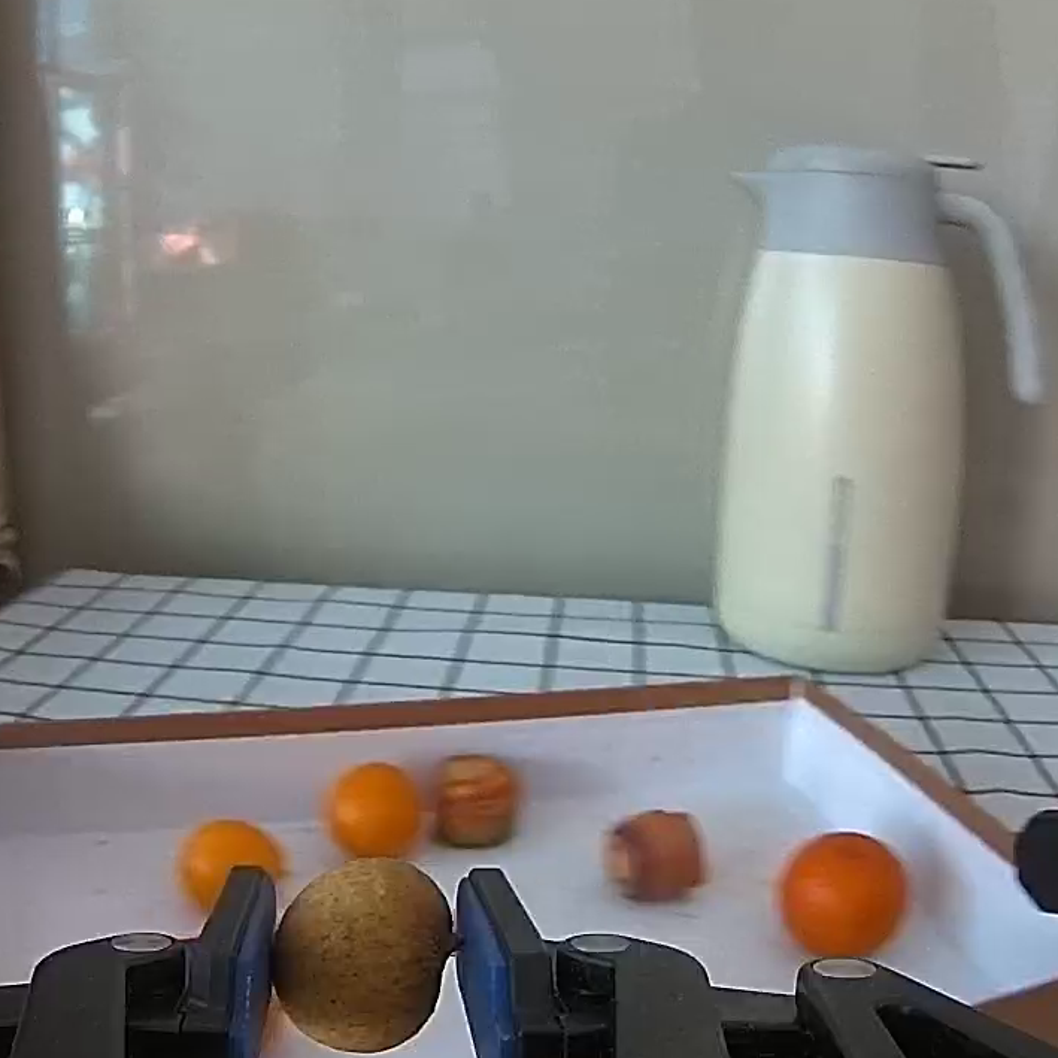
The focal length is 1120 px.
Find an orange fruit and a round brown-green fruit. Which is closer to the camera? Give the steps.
Orange fruit: at (845, 885), depth ≈ 31.5 cm
Round brown-green fruit: at (364, 939), depth ≈ 13.6 cm
Comparison: 13.6 < 31.5
Closer: round brown-green fruit
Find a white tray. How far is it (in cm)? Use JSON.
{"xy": [49, 837], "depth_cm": 40.5}
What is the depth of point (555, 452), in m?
0.709
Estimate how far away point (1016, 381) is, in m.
0.517
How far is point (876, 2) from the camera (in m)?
0.572
